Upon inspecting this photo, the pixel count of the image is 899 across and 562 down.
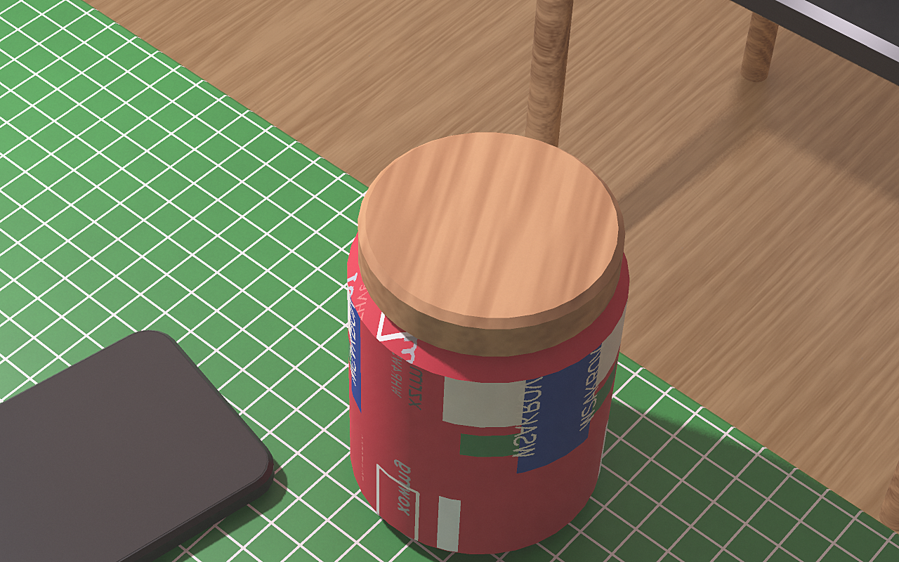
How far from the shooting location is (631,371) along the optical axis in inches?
22.88

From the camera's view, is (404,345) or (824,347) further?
(824,347)

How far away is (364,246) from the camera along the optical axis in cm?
47.1

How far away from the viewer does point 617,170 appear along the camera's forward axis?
1.74m

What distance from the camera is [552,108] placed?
57.12 inches

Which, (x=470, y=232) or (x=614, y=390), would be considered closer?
(x=470, y=232)

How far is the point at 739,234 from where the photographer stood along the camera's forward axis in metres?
1.69

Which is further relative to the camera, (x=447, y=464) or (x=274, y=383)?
(x=274, y=383)

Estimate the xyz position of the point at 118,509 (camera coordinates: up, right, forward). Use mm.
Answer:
(-67, -97, 531)

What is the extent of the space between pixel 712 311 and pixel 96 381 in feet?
3.68

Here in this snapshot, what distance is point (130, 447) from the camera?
546mm

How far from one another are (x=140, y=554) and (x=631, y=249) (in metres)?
1.19

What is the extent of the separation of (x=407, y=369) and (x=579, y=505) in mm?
90

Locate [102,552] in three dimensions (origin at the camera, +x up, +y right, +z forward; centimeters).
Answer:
(-7.8, -10.0, 52.1)

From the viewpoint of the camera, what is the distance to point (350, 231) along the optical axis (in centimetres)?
61.7

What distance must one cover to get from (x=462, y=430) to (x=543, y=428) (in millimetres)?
22

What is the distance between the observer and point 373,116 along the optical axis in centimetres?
177.9
